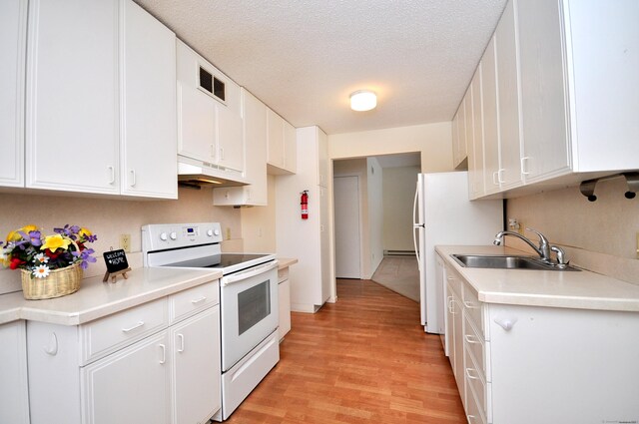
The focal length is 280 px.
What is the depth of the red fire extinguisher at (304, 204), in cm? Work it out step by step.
Opposite edges: (304, 190), (304, 219)
Actual size ≈ 37.8 cm
Size in pixels = 219 − 190 = 29 px
Distance = focal length × actual size / size in pixels = 280 × 37.8 / 29 = 365.0 cm
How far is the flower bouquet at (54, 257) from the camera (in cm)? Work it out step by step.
Opposite edges: (0, 260), (96, 260)
Actual size ≈ 38.0 cm
Size in pixels = 96 − 0 = 96 px
Distance = focal length × actual size / size in pixels = 280 × 38.0 / 96 = 110.8 cm
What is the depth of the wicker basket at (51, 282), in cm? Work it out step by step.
Opposite edges: (21, 285), (82, 278)
Actual size ≈ 24.2 cm
Size in pixels = √((82 − 21)² + (285 − 278)²) = 61 px
Distance = focal length × actual size / size in pixels = 280 × 24.2 / 61 = 111.1 cm
